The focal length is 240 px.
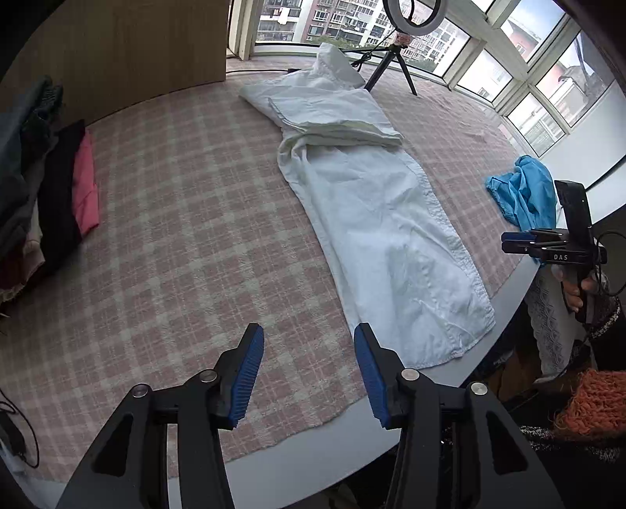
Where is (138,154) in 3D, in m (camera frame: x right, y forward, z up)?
(-0.244, 0.256, 0.156)

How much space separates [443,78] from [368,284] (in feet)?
3.503

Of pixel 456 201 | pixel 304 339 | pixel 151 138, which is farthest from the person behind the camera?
pixel 456 201

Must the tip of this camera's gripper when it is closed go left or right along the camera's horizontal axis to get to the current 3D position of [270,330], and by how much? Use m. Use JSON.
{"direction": "left", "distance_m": 0.036}

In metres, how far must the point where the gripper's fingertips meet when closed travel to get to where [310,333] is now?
0.103

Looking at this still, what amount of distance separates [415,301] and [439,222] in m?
0.137

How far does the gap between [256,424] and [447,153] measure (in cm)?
56.8

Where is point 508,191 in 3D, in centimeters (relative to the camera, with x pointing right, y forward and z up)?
(49.7, 42.5, 17.8)

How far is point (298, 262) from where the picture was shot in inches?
9.88

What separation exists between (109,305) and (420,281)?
0.364 meters

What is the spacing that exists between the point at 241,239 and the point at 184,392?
0.198m

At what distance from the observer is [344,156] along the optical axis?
1.057 feet

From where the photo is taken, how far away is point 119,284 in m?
0.199

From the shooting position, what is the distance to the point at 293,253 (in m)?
0.254

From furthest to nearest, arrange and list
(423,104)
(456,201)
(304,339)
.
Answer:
1. (423,104)
2. (456,201)
3. (304,339)

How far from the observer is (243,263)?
240 mm

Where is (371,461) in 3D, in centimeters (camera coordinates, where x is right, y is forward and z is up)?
(7.0, 19.4, -22.0)

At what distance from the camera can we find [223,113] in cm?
31.4

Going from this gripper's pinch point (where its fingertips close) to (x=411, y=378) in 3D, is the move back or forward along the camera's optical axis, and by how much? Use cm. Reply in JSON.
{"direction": "back", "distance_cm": 5.8}

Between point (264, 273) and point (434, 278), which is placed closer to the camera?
point (264, 273)

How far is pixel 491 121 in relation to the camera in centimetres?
69.9

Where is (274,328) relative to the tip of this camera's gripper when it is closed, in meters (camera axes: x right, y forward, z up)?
(-0.033, 0.093, -0.027)

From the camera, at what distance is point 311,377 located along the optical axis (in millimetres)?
215

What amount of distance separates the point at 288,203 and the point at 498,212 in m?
0.459

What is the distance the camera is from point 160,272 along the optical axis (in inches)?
8.51

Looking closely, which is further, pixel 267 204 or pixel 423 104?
pixel 423 104

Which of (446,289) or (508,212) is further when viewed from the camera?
(508,212)
